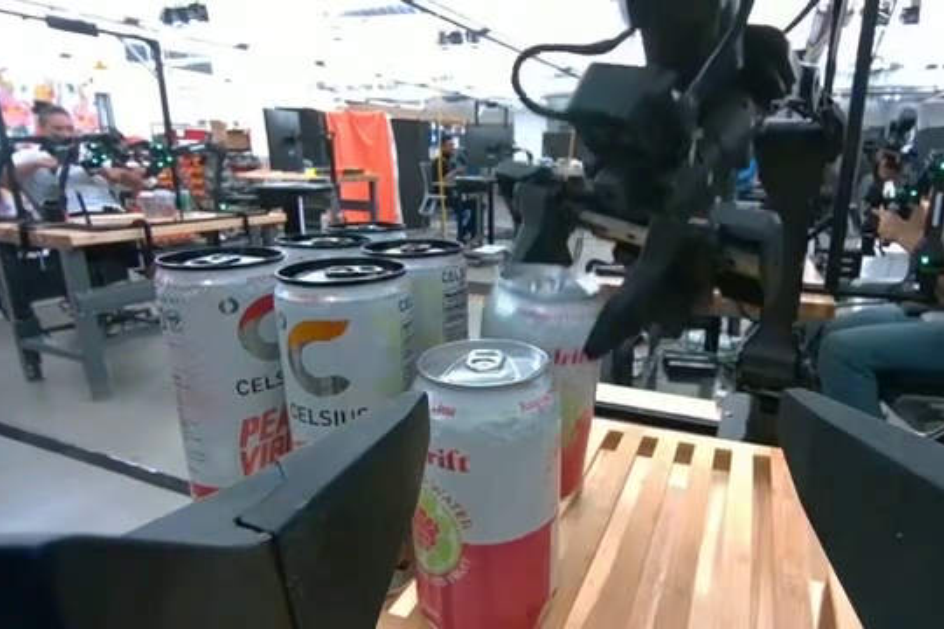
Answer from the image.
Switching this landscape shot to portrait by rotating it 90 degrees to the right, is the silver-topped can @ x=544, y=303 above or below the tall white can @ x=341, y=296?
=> below
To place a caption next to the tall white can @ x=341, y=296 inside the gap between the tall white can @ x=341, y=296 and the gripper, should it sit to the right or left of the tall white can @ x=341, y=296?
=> right
